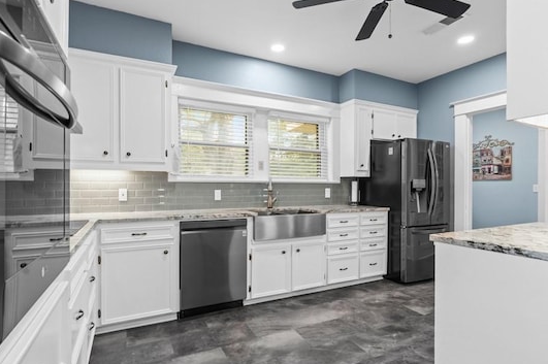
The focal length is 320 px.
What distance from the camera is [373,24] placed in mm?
2504

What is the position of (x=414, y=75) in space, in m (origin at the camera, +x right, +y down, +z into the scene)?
(2.07, -1.57, 4.68)

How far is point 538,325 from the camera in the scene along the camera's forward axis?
3.67 ft

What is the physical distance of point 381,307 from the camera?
3.17 metres

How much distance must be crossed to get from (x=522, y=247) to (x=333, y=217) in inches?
102

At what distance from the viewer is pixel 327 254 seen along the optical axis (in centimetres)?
369

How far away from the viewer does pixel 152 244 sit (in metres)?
2.79

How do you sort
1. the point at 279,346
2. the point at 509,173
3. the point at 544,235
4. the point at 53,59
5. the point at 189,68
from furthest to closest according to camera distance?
1. the point at 509,173
2. the point at 189,68
3. the point at 279,346
4. the point at 544,235
5. the point at 53,59

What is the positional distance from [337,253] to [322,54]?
2.42 meters

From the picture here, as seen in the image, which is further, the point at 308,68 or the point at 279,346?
the point at 308,68

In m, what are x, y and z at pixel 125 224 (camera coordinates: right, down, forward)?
(-1.23, 0.35, 2.70)

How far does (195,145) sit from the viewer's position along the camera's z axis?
12.1 ft

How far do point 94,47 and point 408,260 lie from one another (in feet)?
13.4

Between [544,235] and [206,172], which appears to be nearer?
[544,235]

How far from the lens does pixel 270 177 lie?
406 cm

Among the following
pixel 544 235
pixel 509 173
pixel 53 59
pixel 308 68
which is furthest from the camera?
pixel 509 173

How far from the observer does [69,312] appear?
1.30 metres

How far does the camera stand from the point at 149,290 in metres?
2.78

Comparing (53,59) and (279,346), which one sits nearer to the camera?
(53,59)

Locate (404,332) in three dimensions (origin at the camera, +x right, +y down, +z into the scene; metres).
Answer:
(1.08, 1.25, 2.62)

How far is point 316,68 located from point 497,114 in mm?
3505

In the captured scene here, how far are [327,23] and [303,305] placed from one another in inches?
113

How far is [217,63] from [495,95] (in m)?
3.37
